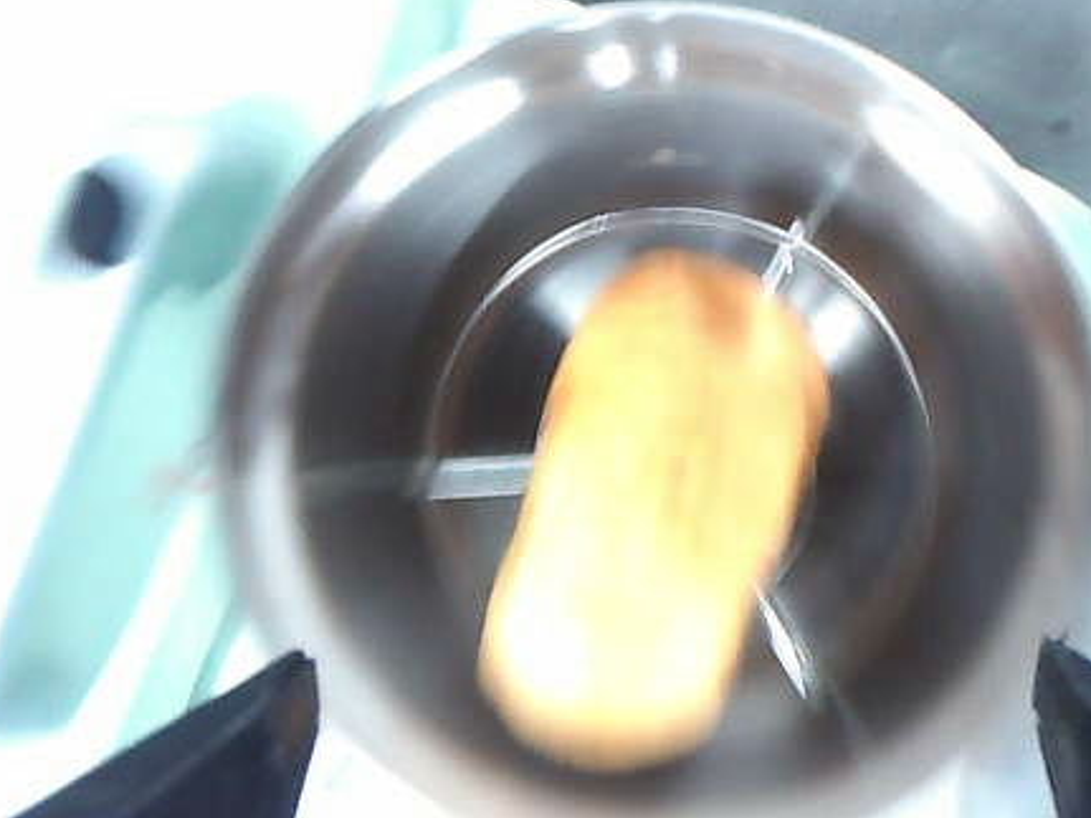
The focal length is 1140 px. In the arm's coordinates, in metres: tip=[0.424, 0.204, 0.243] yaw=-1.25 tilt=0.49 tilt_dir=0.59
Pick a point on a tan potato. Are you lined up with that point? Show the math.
Tan potato: at (649, 510)
Spot straight below the gripper: (738, 625)
Offset right in the image ≈ -0.015 m
Offset up in the image ≈ 0.020 m
Image right, in the arm's axes = (cos(yaw), sin(yaw)) = (cos(-1.25), sin(-1.25)) = (0.315, -0.949)
Image up, in the arm's axes = (-sin(yaw), cos(yaw)) = (0.949, 0.315)
Move = offset right · image right + offset up · image up = -0.015 · (0.315, -0.949) + 0.020 · (0.949, 0.315) = (0.014, 0.021) m
New position = tip + move = (0.424, 0.204) + (0.014, 0.021) = (0.438, 0.225) m
Length of the move = √(0.014² + 0.021²) = 0.025 m
Lined up (within 0.02 m)? 0.025 ≥ 0.02, so no
